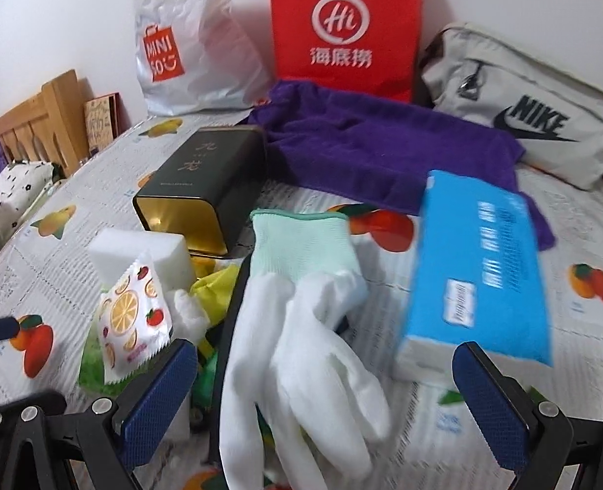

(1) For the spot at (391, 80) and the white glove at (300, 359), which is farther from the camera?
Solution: I think the spot at (391, 80).
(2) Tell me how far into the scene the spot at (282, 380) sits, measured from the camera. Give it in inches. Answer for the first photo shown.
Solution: It's 5.0 in away.
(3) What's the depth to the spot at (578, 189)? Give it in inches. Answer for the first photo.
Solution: It's roughly 12.3 in from the lens.
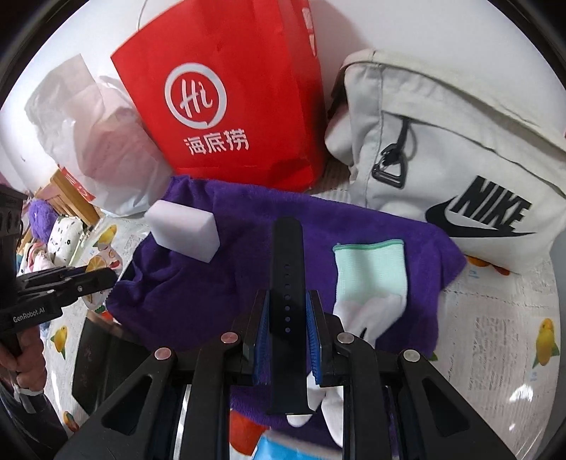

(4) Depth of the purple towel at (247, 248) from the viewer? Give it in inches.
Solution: It's 9.6 in away.
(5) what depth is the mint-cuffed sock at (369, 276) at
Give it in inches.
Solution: Estimated at 7.4 in.
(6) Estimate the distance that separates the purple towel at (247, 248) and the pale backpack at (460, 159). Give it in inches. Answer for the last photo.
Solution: approx 9.2 in
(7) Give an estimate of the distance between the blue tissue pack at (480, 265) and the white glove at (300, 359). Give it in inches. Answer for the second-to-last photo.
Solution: Around 4.4 in, point to point.
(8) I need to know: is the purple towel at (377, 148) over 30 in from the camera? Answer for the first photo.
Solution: No
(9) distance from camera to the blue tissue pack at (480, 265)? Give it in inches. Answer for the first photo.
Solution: Approximately 5.9 in.
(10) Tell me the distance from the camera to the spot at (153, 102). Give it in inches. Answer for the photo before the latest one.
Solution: Maybe 19.5 in.
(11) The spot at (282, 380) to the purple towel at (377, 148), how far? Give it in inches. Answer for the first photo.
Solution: Close to 12.1 in.
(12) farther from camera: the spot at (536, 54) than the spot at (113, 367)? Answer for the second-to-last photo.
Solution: Yes
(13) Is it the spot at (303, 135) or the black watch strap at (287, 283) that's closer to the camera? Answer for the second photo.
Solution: The black watch strap at (287, 283) is closest.
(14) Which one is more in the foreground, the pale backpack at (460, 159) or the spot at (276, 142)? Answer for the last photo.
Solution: It's the pale backpack at (460, 159).
